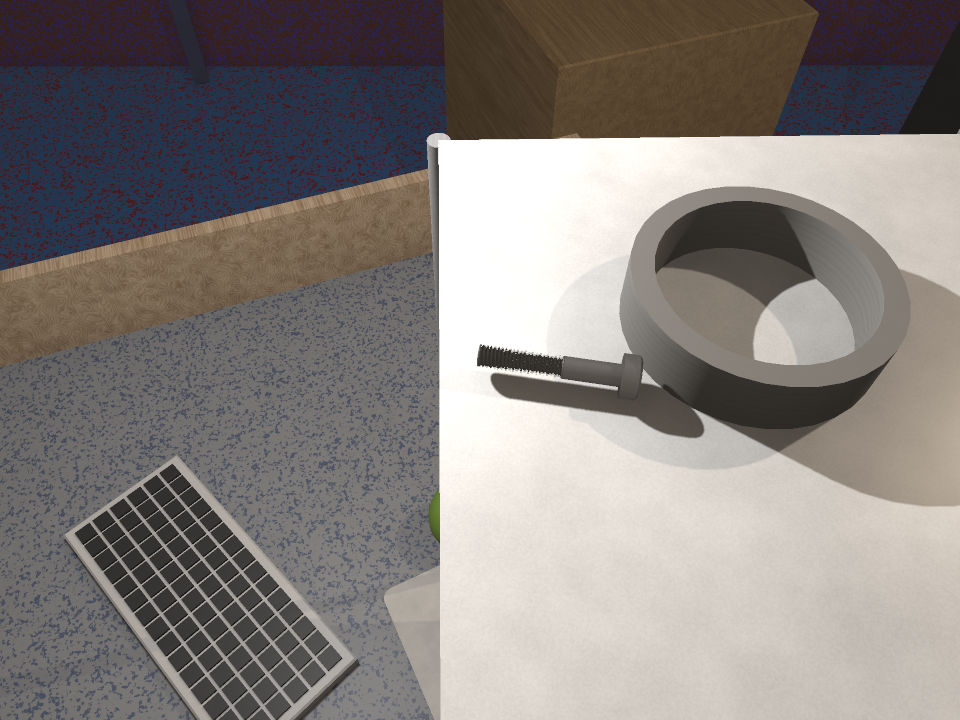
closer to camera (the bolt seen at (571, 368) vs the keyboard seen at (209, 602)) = the bolt
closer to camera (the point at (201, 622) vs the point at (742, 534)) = the point at (742, 534)
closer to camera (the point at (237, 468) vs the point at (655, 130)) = the point at (237, 468)
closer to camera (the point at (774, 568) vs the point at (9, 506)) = the point at (774, 568)
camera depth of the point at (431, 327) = 935mm
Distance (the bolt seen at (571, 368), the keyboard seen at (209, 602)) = 590mm
